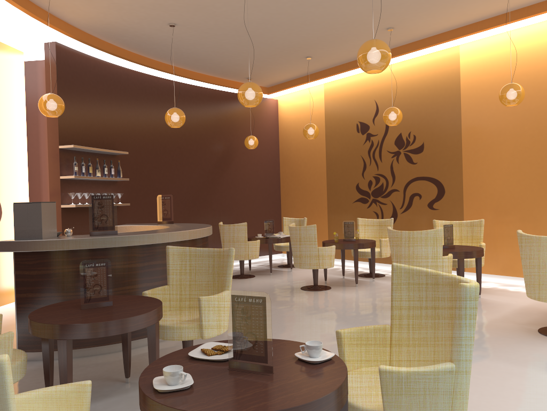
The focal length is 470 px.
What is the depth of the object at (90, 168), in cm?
737.3
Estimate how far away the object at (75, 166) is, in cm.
706.0
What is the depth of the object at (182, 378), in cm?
185.5
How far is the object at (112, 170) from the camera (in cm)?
784.3
